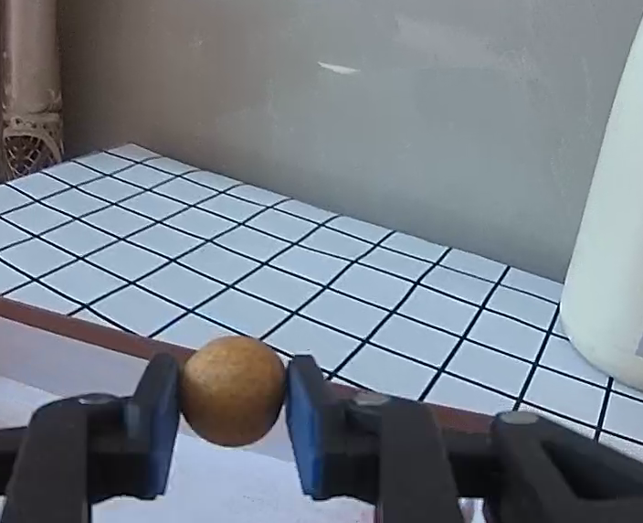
is the surface at (591, 207) nearer to camera compared to the surface at (399, 141) yes
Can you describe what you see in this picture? A gripper holds a brownish-orange item in front of a white surface with a grid of black lines, with a grey wall behind it and part of a large white object on the right.
Tell me whether the round tan fruit at (233, 391) is closer to the camera than the checked tabletop at (251, 248). yes
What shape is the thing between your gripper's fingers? Round, like a ball
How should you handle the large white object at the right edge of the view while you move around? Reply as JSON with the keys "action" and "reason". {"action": "keep clear of it and move slowly nearby", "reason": "it stands on the surface and is only partly in view, so it could be bumped or knocked over"}
